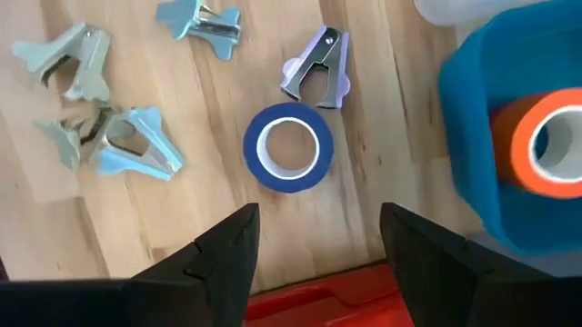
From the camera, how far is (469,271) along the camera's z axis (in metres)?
0.060

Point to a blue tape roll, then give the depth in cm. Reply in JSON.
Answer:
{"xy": [288, 146], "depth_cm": 22.4}

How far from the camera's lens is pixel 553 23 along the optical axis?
0.192m

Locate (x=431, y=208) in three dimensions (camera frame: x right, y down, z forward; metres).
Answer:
(0.104, 0.035, 0.226)

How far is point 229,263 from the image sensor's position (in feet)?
0.234

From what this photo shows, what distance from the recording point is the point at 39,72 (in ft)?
0.659

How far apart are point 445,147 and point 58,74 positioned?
0.976ft

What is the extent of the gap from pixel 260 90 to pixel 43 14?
0.173 meters

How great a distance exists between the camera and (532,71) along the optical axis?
0.204m

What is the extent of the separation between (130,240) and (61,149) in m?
0.089

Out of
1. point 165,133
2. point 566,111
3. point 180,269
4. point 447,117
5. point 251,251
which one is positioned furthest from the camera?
point 165,133

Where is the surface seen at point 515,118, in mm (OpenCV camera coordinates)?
(126, -26, 168)

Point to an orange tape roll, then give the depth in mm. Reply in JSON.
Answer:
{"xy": [545, 146], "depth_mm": 198}

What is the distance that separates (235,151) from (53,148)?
0.494 feet

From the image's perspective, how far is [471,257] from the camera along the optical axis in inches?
2.56

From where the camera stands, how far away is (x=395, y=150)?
220 mm

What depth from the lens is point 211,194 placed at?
0.768 feet

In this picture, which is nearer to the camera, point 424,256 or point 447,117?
point 424,256

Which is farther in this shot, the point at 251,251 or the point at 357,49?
the point at 357,49

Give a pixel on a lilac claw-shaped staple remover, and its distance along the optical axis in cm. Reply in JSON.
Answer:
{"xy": [318, 61], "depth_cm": 19.8}
